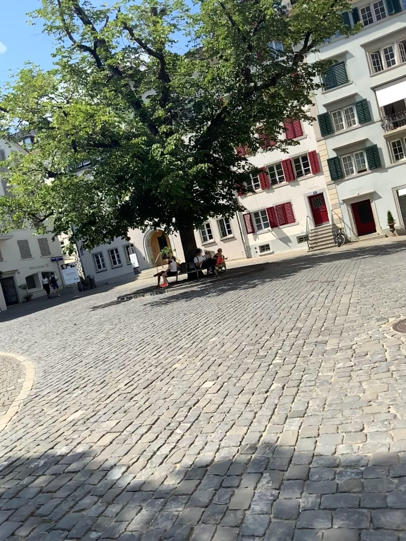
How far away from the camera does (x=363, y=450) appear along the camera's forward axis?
2656 millimetres

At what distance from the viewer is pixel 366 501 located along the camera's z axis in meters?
2.19

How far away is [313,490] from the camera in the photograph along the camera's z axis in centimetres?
237

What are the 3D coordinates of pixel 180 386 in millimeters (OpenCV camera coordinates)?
(-245, 1200, 4609)

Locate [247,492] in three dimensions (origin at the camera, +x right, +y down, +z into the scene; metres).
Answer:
(0.24, 1.24, 2.50)

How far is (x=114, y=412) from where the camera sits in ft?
14.1

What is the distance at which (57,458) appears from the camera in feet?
11.3

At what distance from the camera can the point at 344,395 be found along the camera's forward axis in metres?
3.49

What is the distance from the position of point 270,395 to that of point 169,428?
0.89 m

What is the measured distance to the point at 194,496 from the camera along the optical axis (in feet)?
8.48

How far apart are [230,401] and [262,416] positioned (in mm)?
487

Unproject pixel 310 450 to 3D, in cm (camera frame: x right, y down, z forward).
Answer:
(66, 112, 279)

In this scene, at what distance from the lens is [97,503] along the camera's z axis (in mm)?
2760

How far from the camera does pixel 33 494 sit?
118 inches
